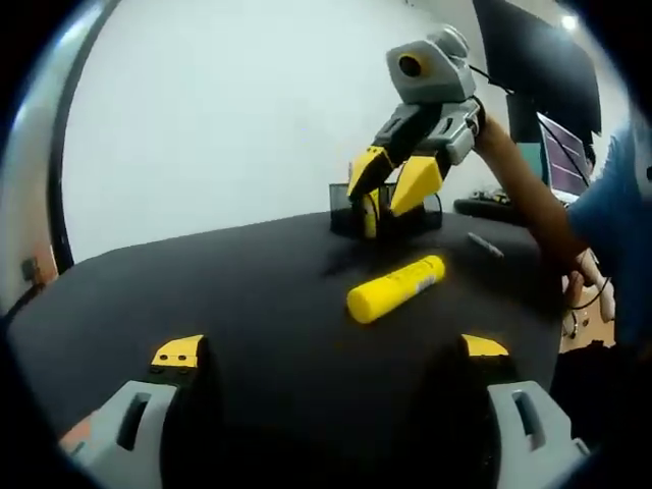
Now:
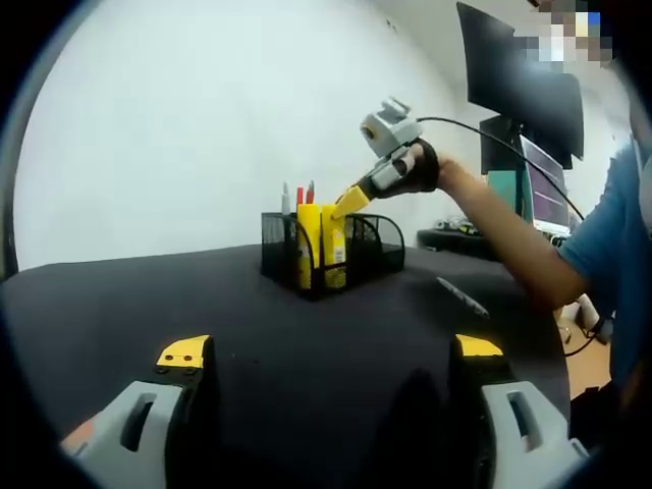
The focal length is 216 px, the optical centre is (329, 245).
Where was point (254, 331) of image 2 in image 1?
[344, 263]
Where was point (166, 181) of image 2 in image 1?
[230, 164]
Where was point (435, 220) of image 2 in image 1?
[471, 190]
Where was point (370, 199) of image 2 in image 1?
moved
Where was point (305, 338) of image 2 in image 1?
[380, 264]
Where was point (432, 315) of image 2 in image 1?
[463, 254]
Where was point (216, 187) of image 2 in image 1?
[276, 166]
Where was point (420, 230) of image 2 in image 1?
[457, 199]
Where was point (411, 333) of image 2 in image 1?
[448, 262]
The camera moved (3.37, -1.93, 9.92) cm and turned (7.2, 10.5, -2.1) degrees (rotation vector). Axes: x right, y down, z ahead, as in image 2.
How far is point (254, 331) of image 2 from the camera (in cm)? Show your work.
Match in image 1: (344, 263)
Lens distortion: too large to triangulate
Depth by eye ≈ 17.3 cm
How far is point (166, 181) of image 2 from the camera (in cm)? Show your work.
Match in image 1: (230, 164)
Lens distortion: too large to triangulate
Depth by eye ≈ 41.0 cm
